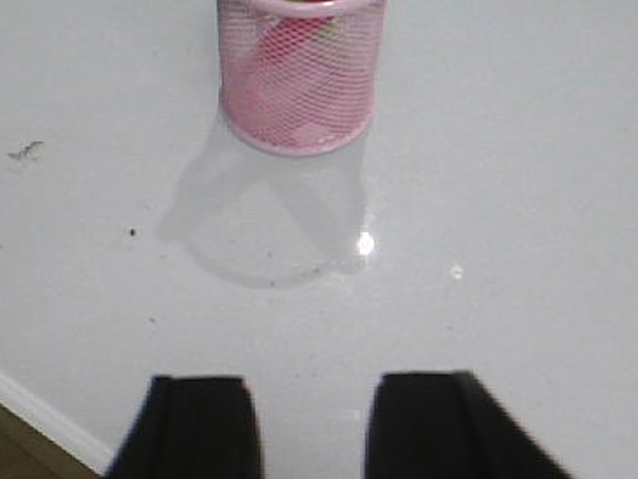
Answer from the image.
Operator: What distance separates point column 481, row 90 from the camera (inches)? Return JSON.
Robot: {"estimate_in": 18.3}
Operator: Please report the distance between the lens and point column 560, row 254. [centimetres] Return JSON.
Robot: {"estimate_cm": 41.0}
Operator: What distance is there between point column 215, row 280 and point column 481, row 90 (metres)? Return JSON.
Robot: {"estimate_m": 0.184}
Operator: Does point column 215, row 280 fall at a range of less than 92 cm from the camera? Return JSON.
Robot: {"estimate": true}
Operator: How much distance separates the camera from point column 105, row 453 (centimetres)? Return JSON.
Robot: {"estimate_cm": 34.4}
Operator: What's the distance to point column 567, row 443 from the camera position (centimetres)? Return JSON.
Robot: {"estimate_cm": 35.8}
